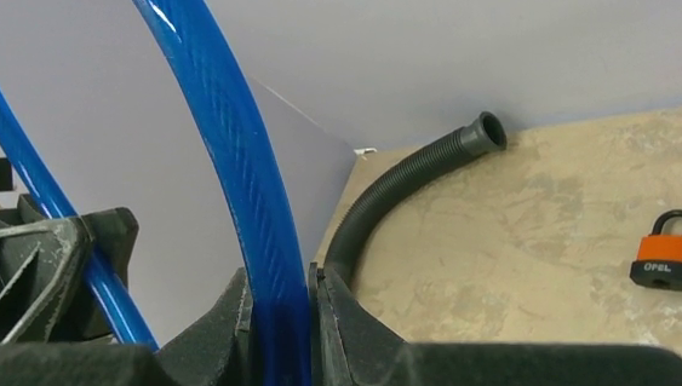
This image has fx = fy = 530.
Does point x=647, y=75 lie farther from the camera than point x=408, y=34? Return a boolean.
=> false
From this vantage point, how far off is point x=546, y=81 (inches)?
=> 23.6
Determine whether point x=281, y=258 or point x=319, y=1 is closer to the camera.
=> point x=281, y=258
Next: depth of point x=567, y=223 minus depth of point x=124, y=326. [inches]
=> 14.4
